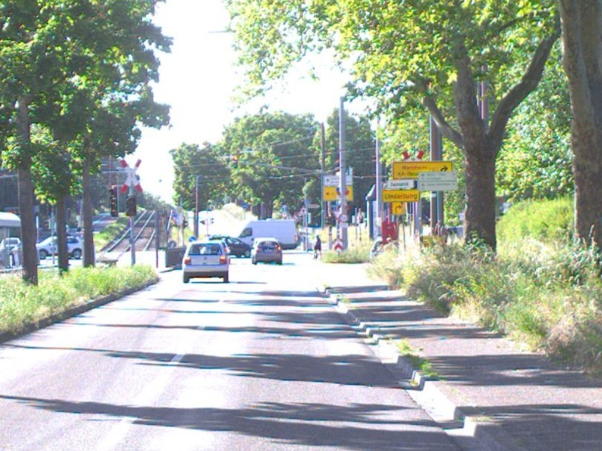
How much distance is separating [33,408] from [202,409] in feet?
4.83

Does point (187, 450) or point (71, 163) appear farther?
point (71, 163)

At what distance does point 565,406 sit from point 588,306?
9.97 meters

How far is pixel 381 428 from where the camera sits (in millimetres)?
19928

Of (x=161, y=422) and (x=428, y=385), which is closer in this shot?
(x=161, y=422)

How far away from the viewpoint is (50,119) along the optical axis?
2295 inches

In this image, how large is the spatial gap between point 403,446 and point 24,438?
2817 millimetres

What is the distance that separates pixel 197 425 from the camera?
66.7ft

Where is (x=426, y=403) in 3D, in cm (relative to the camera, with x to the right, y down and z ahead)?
(115, 163, 2341)

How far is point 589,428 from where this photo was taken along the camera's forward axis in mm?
18355

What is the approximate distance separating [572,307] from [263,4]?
30991mm

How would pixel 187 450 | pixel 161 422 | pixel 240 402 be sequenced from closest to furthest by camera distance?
pixel 187 450
pixel 161 422
pixel 240 402

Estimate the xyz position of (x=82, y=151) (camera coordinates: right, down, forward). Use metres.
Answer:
(-5.82, -1.94, 67.96)

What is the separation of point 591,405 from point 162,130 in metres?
59.2

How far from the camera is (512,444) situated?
1803 cm

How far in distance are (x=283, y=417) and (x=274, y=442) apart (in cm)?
250

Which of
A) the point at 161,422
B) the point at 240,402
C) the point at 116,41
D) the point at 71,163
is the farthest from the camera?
the point at 71,163

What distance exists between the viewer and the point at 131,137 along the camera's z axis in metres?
77.0

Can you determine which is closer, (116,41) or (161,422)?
(161,422)

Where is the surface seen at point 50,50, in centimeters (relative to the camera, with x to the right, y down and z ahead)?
(-455, -317, 4651)

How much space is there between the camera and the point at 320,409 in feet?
73.3

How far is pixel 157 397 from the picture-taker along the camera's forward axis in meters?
23.6

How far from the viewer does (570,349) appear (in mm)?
29198
